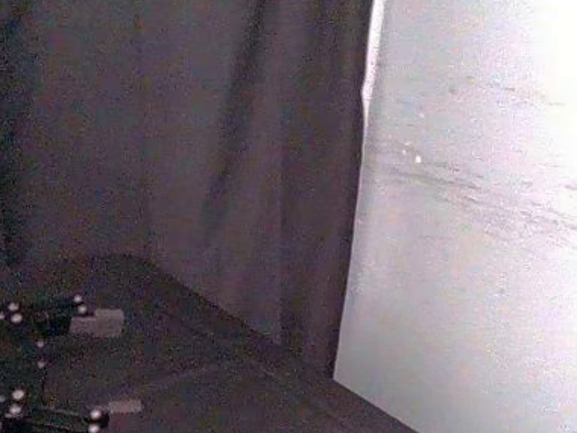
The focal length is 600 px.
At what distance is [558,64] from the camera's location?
27.41 inches

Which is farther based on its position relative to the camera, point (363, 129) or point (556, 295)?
point (363, 129)

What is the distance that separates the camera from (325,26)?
846mm

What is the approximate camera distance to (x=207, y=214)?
0.90 m

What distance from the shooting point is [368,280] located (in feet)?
3.08

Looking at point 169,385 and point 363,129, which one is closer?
point 169,385

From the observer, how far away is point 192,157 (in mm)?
861

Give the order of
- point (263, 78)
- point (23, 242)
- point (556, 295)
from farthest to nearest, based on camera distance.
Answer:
point (263, 78)
point (23, 242)
point (556, 295)

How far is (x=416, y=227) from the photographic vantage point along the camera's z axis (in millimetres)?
861

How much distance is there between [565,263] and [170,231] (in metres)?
0.54

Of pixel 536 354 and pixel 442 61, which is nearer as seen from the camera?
pixel 536 354

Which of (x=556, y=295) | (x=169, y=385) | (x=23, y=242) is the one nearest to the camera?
(x=169, y=385)

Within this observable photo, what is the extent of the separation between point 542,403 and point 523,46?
17.36 inches

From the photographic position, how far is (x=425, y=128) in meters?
0.83

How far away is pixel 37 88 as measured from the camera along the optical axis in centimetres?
74.2

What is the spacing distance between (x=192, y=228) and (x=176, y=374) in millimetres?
357

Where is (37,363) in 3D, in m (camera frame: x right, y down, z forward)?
(-0.147, 0.086, 0.343)

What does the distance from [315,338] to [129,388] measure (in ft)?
1.51

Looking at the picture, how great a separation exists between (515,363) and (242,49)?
1.824ft

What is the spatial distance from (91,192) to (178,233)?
0.14 metres

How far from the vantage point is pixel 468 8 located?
771 millimetres

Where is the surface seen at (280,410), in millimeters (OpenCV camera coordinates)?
(-7, 173, 520)

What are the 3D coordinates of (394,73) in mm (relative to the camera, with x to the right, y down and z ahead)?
(149, -200, 866)
